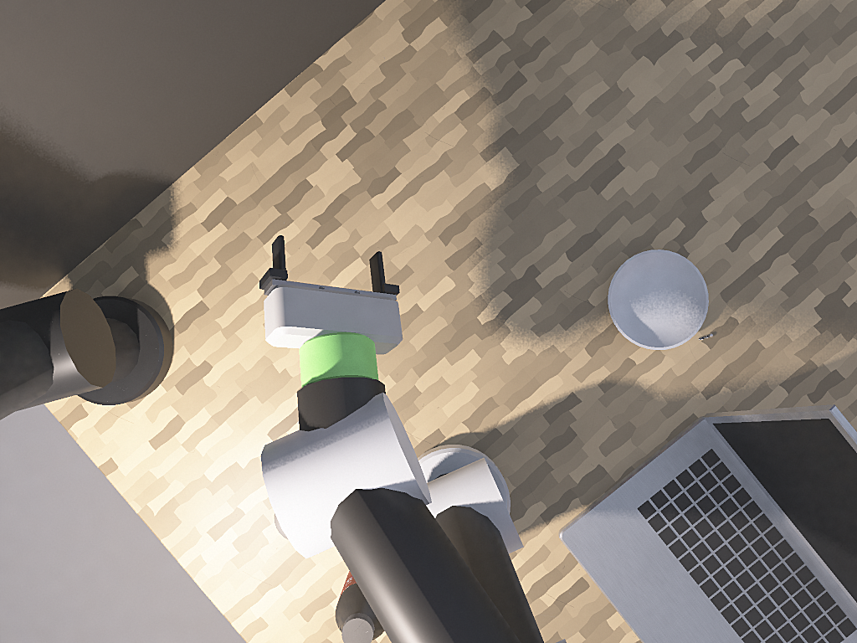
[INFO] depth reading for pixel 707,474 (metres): 0.806
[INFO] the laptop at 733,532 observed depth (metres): 0.804
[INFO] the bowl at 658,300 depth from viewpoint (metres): 0.821
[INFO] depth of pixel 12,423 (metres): 1.508
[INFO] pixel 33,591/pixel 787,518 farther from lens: pixel 33,591
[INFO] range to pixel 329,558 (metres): 0.819
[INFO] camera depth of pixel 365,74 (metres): 0.835
